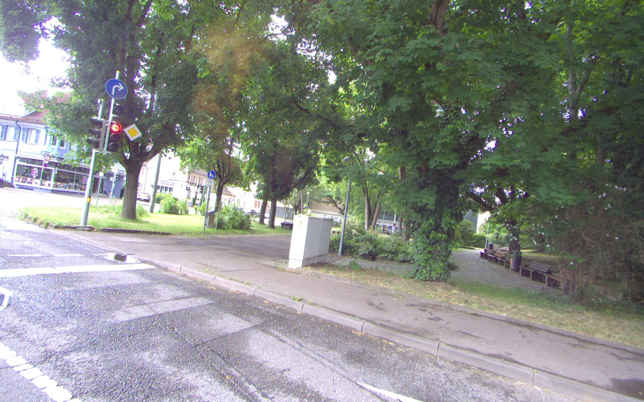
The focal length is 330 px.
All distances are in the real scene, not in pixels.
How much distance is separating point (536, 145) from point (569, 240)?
9.93 ft

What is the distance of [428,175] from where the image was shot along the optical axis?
7940 millimetres

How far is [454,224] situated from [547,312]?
2.49 m

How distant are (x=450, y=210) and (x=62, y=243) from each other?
9.54 m

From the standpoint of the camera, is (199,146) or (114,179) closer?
(199,146)

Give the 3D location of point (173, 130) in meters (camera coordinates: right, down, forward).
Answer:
(-6.55, -3.36, 14.44)

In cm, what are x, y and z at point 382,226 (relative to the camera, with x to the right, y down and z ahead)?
(1078, 297, 6052)

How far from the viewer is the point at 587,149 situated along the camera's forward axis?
6.52m

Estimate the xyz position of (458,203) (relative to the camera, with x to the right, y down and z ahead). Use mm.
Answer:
(3385, -151, 8287)

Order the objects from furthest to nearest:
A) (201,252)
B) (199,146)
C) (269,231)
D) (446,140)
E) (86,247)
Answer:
(199,146) → (269,231) → (201,252) → (86,247) → (446,140)

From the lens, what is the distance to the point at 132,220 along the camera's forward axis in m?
15.5

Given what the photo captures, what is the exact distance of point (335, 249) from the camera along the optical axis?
589 inches

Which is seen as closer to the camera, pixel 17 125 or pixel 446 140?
pixel 446 140

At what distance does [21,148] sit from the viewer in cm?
3683

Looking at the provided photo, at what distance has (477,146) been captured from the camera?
320 inches

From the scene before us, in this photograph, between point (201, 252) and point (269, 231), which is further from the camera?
point (269, 231)

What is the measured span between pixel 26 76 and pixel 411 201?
15772 millimetres

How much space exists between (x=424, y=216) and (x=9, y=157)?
47.5 metres

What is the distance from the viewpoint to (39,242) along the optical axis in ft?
25.3

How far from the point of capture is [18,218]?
11.3 metres

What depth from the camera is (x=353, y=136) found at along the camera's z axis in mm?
8164

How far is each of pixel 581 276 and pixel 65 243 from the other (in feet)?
41.1

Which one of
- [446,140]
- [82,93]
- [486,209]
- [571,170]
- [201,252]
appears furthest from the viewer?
[486,209]
